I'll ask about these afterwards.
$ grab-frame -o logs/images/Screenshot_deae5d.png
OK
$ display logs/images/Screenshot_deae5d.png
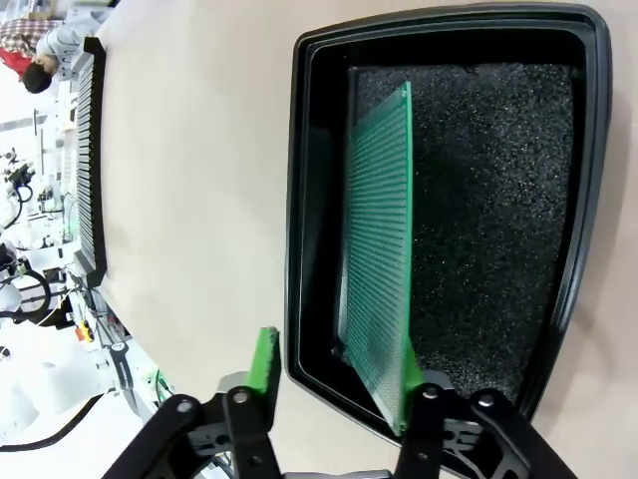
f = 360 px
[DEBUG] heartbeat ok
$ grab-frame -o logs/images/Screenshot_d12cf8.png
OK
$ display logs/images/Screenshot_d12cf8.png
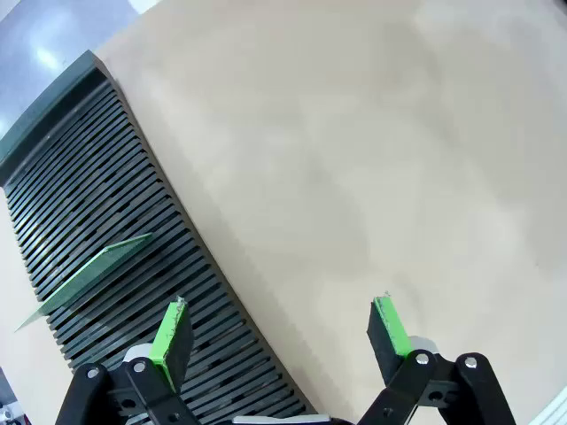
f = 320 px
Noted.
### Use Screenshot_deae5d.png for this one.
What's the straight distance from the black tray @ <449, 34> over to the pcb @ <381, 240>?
about 8.6 cm

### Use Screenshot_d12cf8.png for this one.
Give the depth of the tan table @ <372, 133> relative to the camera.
about 25.4 cm

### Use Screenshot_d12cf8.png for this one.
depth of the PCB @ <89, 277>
about 22.8 cm

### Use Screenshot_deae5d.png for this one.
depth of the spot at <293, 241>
about 18.1 cm

